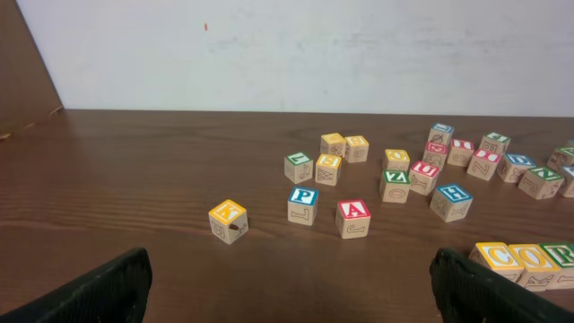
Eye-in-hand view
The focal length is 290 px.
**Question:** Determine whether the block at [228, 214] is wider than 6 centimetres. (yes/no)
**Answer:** No

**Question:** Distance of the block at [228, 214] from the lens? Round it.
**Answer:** 31 centimetres

